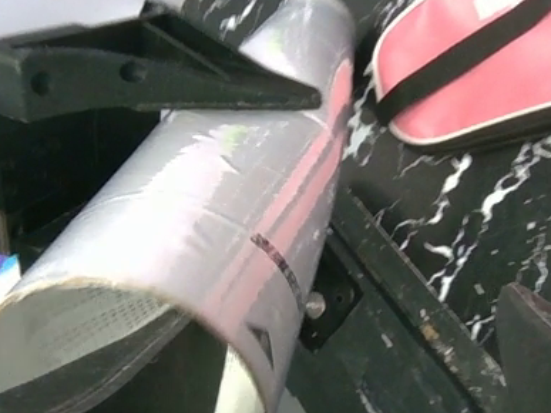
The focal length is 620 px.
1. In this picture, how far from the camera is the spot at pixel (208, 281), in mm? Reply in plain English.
The distance between the lens and the spot at pixel (208, 281) is 135 mm.
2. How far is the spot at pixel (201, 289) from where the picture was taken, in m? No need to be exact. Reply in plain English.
The spot at pixel (201, 289) has a depth from the camera of 0.13 m.
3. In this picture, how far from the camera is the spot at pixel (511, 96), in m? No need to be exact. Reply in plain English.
Along the camera's viewing axis, the spot at pixel (511, 96) is 0.36 m out.
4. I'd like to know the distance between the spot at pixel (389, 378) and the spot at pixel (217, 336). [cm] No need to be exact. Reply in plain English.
As the crow flies, the spot at pixel (389, 378) to the spot at pixel (217, 336) is 33 cm.
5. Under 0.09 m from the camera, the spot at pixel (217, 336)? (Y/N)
N
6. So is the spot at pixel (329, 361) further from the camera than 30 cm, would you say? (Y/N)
Y
